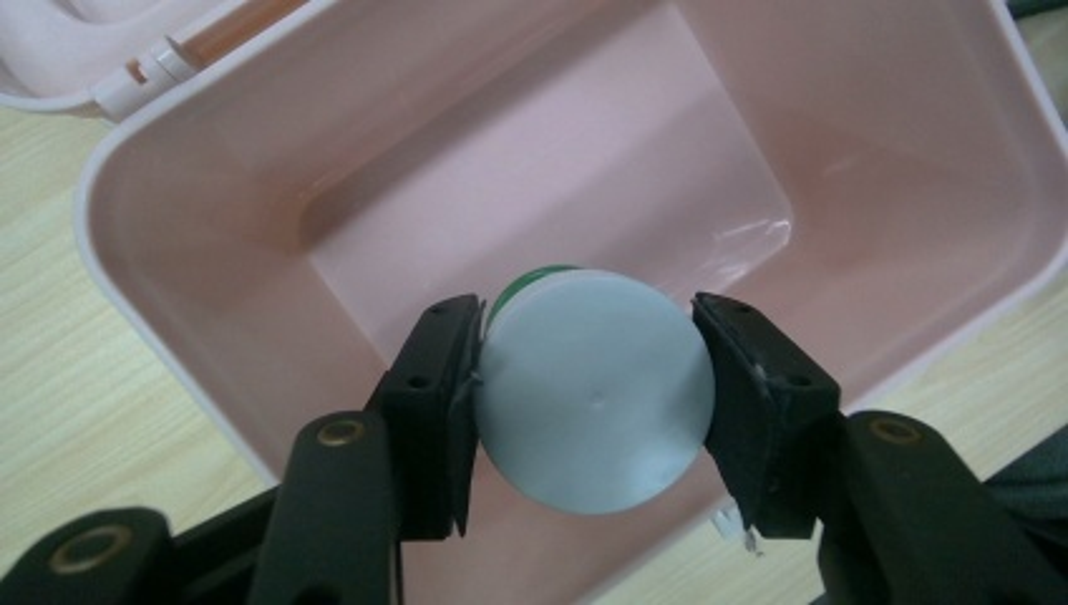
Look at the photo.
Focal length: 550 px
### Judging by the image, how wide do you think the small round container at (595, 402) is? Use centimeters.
About 3.9 cm

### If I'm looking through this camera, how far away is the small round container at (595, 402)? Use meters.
About 0.090 m

